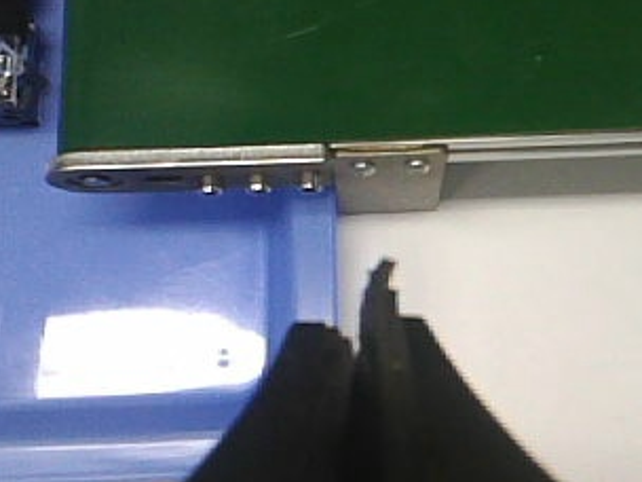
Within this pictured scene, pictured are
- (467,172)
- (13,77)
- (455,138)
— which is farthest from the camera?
(13,77)

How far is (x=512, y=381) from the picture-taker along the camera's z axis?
0.338m

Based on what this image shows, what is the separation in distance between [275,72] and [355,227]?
74 mm

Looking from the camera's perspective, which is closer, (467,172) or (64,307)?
(467,172)

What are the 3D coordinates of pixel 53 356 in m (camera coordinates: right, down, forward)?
(-0.087, 0.037, 0.348)

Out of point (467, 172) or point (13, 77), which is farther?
point (13, 77)

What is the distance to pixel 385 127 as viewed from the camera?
11.43 inches

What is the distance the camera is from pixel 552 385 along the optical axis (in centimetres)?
33.7

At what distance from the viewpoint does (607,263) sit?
34.4 centimetres

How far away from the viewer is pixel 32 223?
1.173 ft

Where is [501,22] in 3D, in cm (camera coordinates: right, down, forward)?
(5.2, -6.3, 29.5)

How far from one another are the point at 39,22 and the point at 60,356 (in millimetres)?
119

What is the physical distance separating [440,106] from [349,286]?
0.265 feet

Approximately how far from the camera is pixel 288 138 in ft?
0.955

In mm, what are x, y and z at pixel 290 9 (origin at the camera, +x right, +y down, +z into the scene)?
(-9, -68, 300)

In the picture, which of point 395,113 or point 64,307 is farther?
point 64,307

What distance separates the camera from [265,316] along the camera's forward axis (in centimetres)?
34.6

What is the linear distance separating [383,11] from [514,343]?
0.118 metres

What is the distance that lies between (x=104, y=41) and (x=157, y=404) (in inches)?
4.64

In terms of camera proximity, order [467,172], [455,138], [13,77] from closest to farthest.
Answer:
[455,138]
[467,172]
[13,77]

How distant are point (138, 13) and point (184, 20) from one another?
0.046ft

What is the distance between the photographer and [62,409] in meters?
0.343

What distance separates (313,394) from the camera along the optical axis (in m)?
0.100
